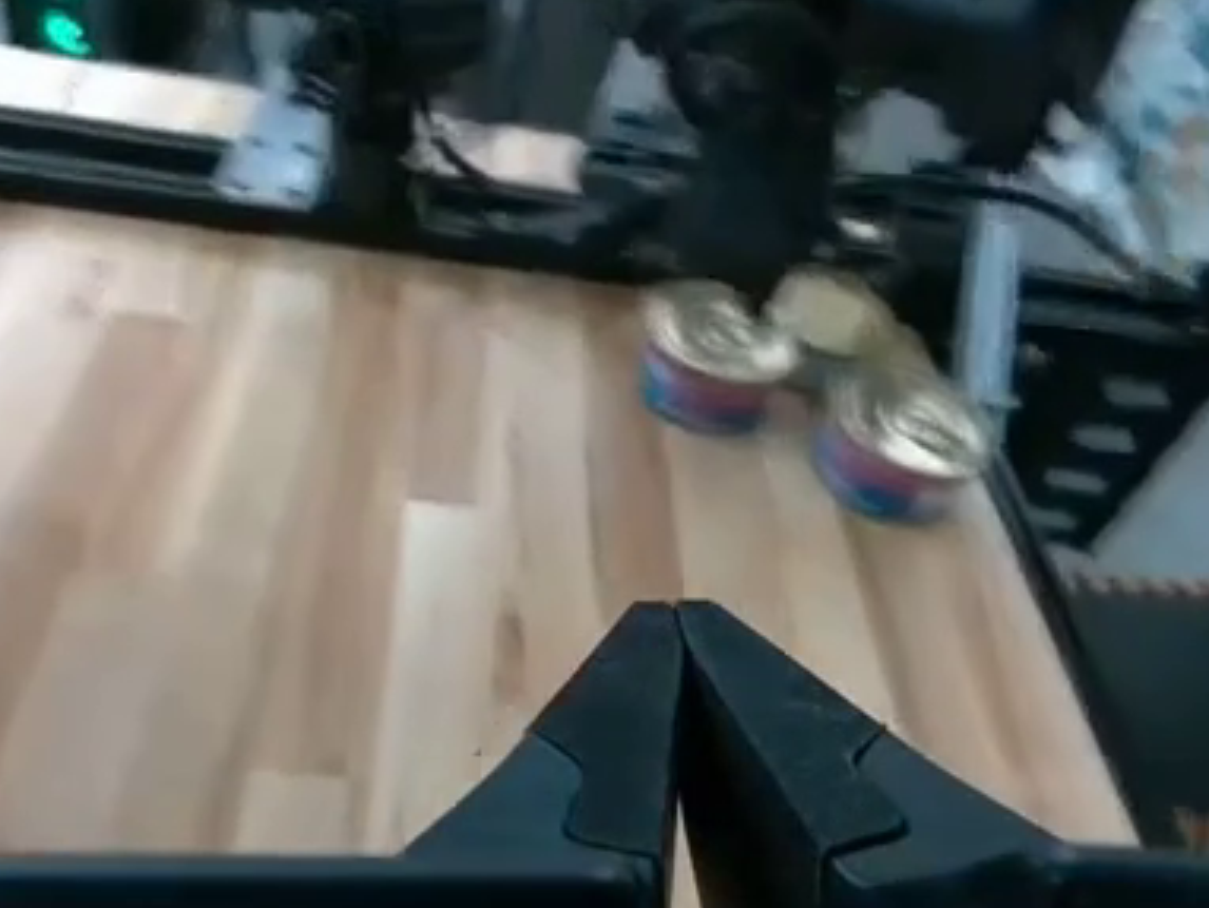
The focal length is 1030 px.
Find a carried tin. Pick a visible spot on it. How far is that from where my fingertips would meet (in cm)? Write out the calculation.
Where the fingertips would meet: pixel (683, 652), depth ≈ 11.0 cm
Carried tin: pixel (720, 352), depth ≈ 54.5 cm
Forward = object depth − fingertip depth = 54.5 − 11.0 = 43.5 cm
Right of the fingertips ≈ 6.0 cm
Down from the fingertips ≈ -8.3 cm
Total distance = √(forward² + right² + down²) = √(43.5² + 6.0² + (-8.3)²) = 44.7 cm
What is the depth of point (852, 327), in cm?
60.2
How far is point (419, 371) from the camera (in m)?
0.553
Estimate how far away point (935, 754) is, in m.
0.437
